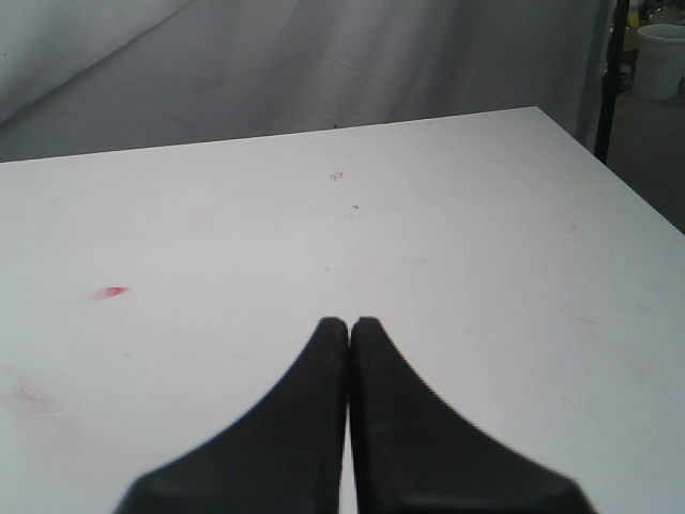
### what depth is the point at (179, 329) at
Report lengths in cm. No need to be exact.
39 centimetres

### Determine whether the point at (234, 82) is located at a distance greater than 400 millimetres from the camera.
yes

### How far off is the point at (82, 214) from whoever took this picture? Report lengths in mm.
539 millimetres

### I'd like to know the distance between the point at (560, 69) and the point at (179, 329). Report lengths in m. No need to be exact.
0.89 metres

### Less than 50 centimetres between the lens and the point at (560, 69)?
no

